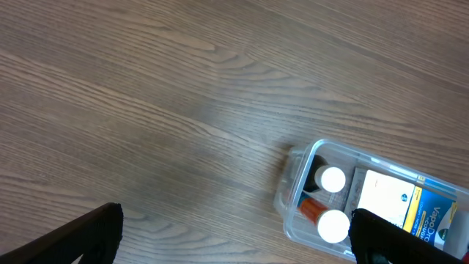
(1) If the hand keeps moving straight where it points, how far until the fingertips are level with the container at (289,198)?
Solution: 170 millimetres
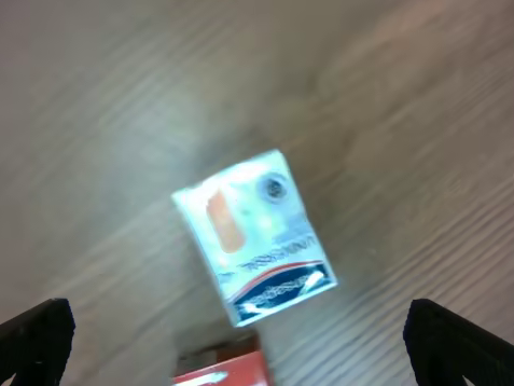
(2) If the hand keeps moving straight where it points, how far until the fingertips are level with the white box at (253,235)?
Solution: 140 millimetres
